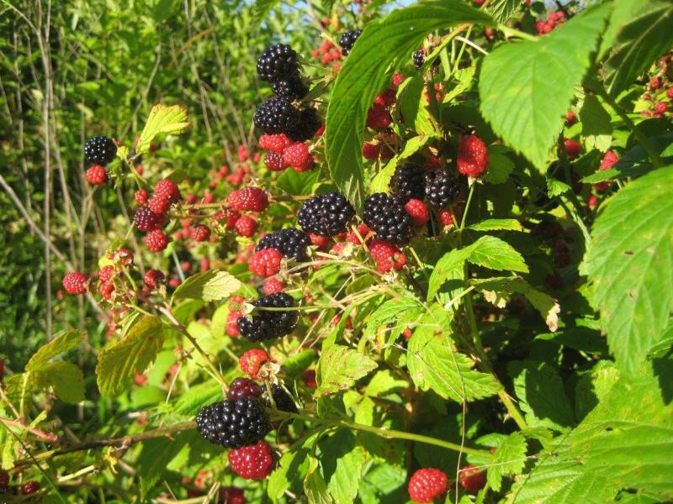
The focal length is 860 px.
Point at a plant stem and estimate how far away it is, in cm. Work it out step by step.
Pixel: (385, 432)
Edges: (271, 412), (490, 454)
Size in the image = √((490 - 271)² + (454 - 412)²) = 223 px
Actual size ≈ 7.4 cm
Depth = focal length × actual size / size in the image = 860 × 7.4 / 223 = 28.5 cm
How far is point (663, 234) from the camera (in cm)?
20.7
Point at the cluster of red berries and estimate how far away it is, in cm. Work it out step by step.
Pixel: (285, 153)
Edges: (258, 144), (313, 163)
Size in the image = √((313 - 258)² + (163 - 144)²) = 58 px
Actual size ≈ 2.1 cm
Depth = focal length × actual size / size in the image = 860 × 2.1 / 58 = 31.1 cm
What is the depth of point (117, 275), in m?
0.306
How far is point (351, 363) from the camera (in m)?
0.271
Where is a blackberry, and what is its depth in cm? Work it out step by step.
Pixel: (233, 422)
Edges: (196, 423), (267, 422)
Size in the image = √((267 - 196)² + (423 - 422)²) = 71 px
Actual size ≈ 2.2 cm
Depth = focal length × actual size / size in the image = 860 × 2.2 / 71 = 26.6 cm
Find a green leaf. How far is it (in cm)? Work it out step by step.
Pixel: (445, 362)
Edges: (416, 328), (475, 398)
Size in the image = √((475 - 416)² + (398 - 328)²) = 92 px
Actual size ≈ 2.8 cm
Depth = focal length × actual size / size in the image = 860 × 2.8 / 92 = 26.2 cm
